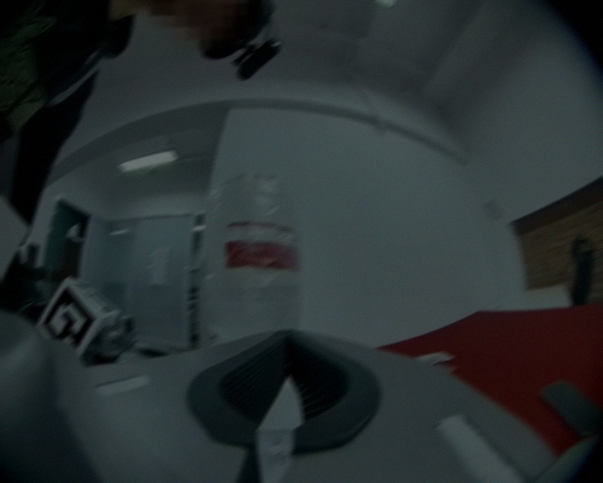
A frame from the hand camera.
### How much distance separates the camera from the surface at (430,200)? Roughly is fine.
31 inches

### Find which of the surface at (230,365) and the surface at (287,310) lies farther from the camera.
The surface at (287,310)

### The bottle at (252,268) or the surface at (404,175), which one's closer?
The bottle at (252,268)

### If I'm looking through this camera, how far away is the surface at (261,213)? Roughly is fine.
13 inches

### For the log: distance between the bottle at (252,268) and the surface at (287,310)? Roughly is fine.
4 inches

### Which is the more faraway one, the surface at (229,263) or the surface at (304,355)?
The surface at (229,263)

